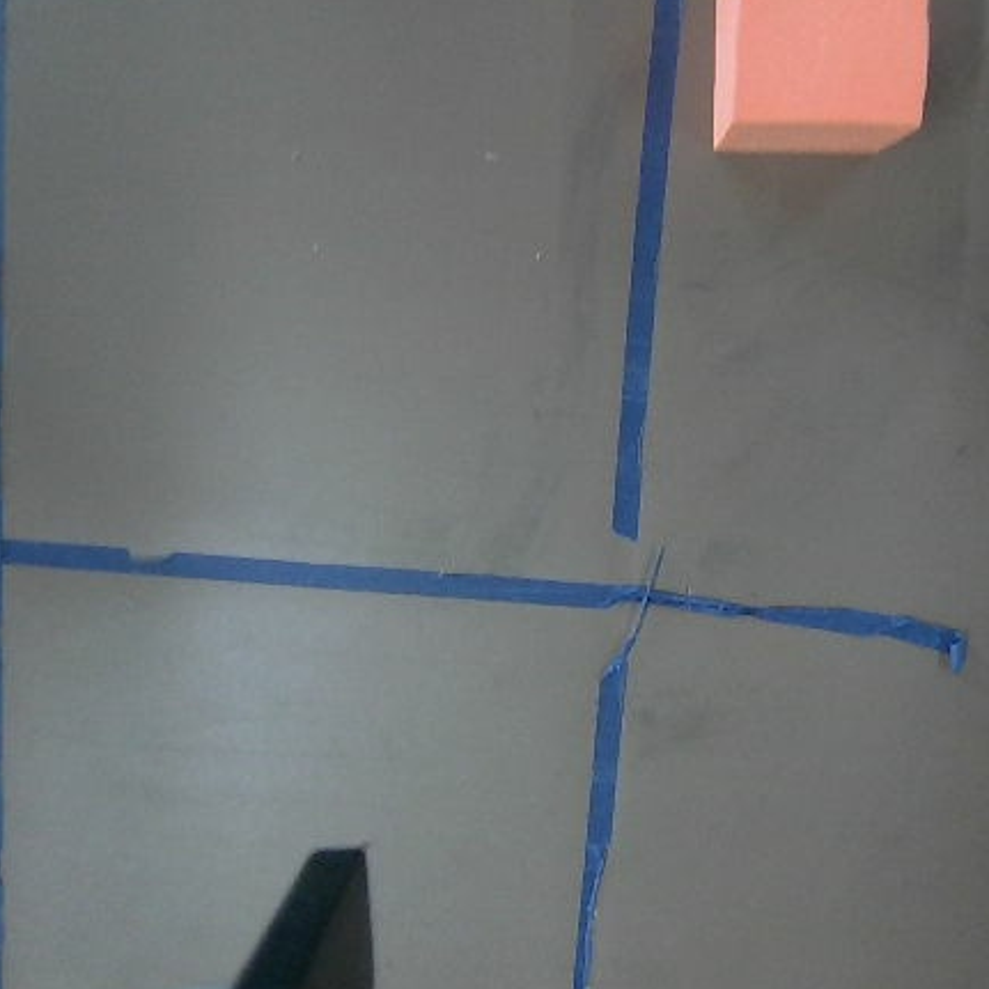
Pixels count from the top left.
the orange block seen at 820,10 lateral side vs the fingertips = right
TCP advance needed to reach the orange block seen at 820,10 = 7 inches
